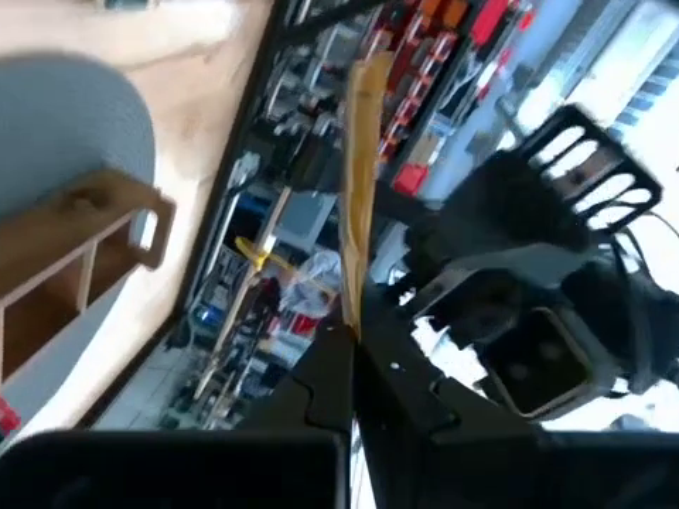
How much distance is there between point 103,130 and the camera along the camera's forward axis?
0.326 meters

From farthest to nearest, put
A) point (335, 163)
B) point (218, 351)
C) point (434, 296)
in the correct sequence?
point (218, 351) → point (335, 163) → point (434, 296)

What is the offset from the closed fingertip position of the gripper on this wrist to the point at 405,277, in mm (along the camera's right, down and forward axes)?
(32, -7, 144)

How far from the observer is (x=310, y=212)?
232.9 centimetres

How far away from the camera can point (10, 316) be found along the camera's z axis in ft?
0.898

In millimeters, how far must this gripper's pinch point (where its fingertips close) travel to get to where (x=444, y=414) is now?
47

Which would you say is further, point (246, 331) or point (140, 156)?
point (246, 331)

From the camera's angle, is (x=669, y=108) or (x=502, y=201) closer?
(x=502, y=201)

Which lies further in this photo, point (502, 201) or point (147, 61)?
point (147, 61)

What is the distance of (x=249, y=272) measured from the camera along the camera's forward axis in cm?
244.9

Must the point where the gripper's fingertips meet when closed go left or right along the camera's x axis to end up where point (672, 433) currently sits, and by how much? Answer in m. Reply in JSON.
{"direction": "right", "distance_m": 0.023}

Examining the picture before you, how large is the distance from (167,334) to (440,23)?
1.909 meters

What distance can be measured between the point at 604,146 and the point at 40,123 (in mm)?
296

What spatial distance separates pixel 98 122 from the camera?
31.5cm

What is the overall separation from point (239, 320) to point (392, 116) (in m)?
1.642

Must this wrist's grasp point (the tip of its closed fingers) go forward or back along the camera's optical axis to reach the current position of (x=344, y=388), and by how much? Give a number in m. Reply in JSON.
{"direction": "back", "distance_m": 0.038}

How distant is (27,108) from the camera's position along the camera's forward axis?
0.243 metres

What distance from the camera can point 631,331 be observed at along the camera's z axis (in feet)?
0.850

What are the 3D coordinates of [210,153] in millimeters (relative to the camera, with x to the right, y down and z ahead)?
(-171, -133, 599)

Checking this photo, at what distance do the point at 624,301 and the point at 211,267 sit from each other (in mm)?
732

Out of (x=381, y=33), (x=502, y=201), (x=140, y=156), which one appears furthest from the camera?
(x=381, y=33)

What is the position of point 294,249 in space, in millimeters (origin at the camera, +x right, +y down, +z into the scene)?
(-241, -26, 2463)

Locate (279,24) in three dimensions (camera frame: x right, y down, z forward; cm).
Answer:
(-7.5, -28.3, 56.5)

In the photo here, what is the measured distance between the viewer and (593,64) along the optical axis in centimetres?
402.3

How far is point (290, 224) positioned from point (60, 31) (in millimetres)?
2103

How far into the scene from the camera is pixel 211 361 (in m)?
3.265

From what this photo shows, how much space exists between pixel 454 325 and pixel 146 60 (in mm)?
290
